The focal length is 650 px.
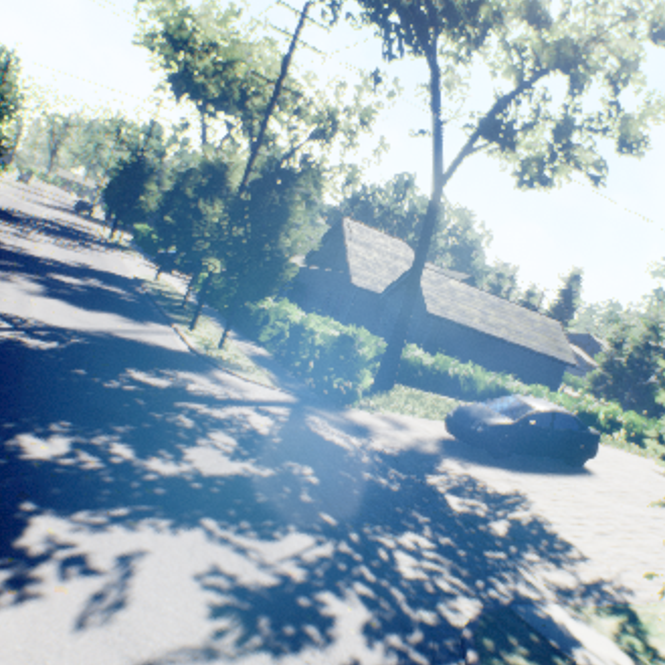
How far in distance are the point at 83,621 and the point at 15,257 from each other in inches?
927

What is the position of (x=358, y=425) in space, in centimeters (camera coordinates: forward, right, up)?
(1762, 82, -249)

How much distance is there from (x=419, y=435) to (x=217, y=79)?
23.0 metres

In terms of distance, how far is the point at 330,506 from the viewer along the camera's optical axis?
425 inches

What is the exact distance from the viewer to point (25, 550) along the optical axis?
689 centimetres

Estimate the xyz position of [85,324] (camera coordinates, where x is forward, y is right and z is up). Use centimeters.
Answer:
(1873, -664, 26)

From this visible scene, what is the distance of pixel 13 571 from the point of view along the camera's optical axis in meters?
6.50

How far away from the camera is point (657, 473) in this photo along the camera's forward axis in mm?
21026

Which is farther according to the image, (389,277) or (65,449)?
(389,277)

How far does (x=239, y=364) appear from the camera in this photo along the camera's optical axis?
19903 millimetres

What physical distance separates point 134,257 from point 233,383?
31.1 metres

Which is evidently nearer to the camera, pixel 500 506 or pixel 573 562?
pixel 573 562

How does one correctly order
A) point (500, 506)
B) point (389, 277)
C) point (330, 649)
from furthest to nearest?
point (389, 277)
point (500, 506)
point (330, 649)

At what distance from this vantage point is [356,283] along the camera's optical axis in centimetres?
4242

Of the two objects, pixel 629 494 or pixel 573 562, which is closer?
pixel 573 562

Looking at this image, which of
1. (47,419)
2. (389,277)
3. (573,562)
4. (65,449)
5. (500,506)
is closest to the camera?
(65,449)

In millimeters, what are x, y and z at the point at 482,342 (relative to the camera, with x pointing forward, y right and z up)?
(35117, 8452, -529)

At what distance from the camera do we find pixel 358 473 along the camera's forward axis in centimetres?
1294

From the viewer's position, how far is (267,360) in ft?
73.7

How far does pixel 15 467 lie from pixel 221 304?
23.7 meters

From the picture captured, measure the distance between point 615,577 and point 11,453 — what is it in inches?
395

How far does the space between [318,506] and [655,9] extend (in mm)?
22534

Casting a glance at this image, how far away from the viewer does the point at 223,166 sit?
26.9m
